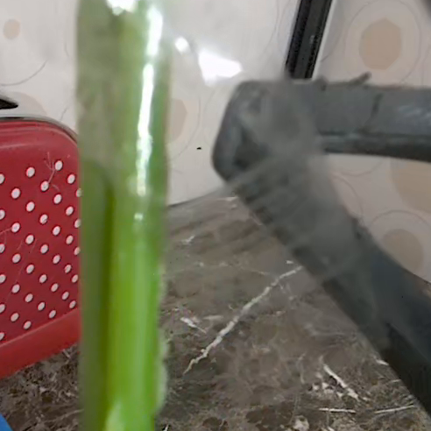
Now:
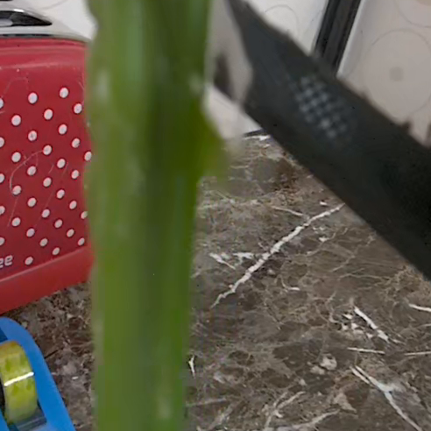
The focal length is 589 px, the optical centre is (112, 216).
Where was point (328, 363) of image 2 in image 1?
[300, 426]
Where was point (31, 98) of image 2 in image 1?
out of view
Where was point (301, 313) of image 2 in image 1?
[273, 375]
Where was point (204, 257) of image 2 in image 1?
[176, 322]
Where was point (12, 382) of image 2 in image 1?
out of view
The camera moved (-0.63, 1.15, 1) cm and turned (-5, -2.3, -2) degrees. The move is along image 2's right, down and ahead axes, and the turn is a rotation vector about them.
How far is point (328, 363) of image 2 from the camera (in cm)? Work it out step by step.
In image 1: (300, 426)
Lens distortion: small, but non-square pixels can throw off triangulation
Estimated depth ≈ 45.5 cm
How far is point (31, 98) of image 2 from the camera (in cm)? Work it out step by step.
In image 1: out of view, so can't triangulate
Estimated depth ≈ 37.5 cm
